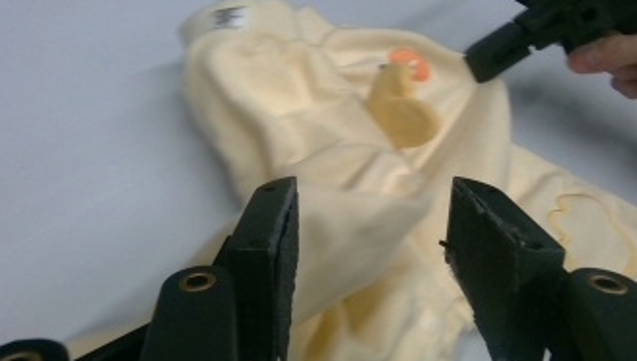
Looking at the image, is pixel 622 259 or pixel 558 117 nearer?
pixel 622 259

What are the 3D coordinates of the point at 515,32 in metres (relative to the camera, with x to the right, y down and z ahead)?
(0.132, -0.099, 0.276)

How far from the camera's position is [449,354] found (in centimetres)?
19.1

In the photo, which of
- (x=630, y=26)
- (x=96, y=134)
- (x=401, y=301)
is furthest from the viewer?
(x=630, y=26)

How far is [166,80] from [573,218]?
0.265m

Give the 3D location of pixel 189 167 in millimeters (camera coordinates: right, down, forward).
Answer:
(-69, -7, 230)

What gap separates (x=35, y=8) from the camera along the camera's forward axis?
280 millimetres

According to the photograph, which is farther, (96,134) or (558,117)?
(558,117)

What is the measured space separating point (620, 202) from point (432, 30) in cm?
21.4

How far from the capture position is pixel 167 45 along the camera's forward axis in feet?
0.940

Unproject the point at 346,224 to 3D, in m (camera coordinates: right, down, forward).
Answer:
(0.008, 0.013, 0.125)

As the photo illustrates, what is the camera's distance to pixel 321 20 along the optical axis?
0.950 feet

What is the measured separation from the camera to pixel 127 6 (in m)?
0.303

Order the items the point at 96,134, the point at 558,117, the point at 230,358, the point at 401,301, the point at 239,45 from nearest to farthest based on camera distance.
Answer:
1. the point at 230,358
2. the point at 401,301
3. the point at 239,45
4. the point at 96,134
5. the point at 558,117

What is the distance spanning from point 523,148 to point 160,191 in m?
0.239

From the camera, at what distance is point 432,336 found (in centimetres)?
17.8

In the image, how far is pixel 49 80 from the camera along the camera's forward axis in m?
0.245

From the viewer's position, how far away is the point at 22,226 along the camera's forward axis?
190 millimetres

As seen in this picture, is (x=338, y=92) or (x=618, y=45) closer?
(x=338, y=92)

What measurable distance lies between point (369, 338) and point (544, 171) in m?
0.192

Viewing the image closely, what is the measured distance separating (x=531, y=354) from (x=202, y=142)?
20.5 cm

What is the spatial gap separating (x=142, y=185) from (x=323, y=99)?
0.330ft

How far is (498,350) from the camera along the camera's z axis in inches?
2.97
